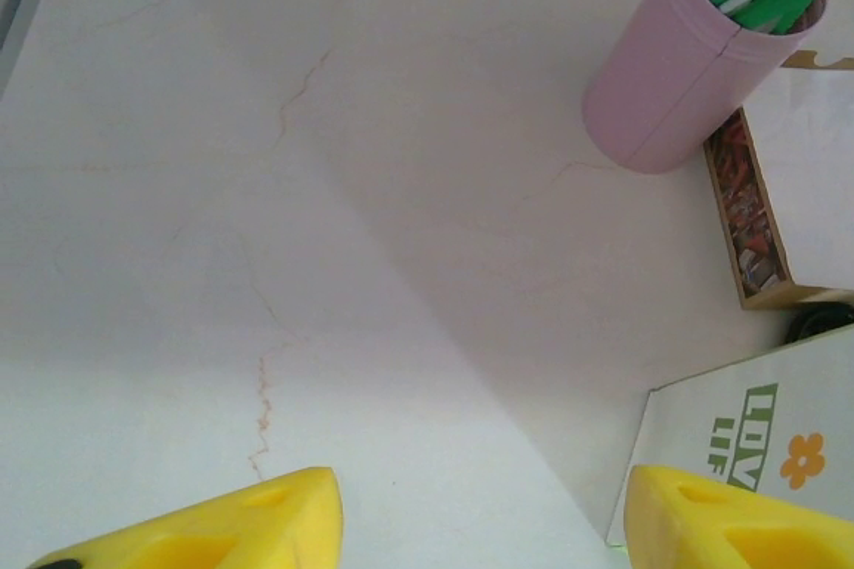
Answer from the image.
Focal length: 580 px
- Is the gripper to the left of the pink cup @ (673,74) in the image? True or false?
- true
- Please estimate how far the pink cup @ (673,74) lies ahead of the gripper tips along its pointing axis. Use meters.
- around 0.338 m
